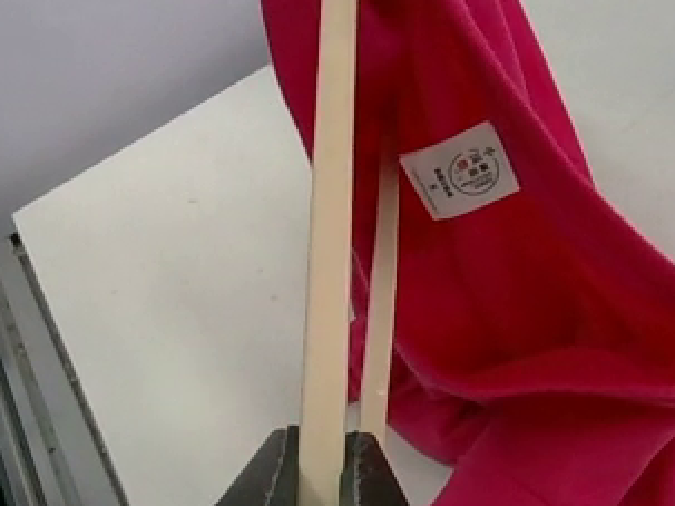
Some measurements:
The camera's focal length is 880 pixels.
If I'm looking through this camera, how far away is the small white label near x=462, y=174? 23.8 cm or so.
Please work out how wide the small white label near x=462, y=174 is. Something like 2.6 cm.
